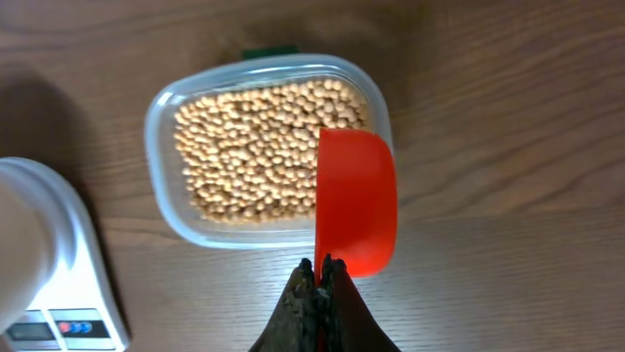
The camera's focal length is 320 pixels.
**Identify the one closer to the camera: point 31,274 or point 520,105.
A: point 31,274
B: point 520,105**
B

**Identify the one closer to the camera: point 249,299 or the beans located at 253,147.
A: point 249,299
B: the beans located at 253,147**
B

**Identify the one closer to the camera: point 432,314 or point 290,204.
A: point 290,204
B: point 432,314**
A

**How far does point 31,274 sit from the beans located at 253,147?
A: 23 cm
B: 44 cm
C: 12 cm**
A

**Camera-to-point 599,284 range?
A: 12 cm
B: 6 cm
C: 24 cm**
C

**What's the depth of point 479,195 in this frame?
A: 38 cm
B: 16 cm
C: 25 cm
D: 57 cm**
C

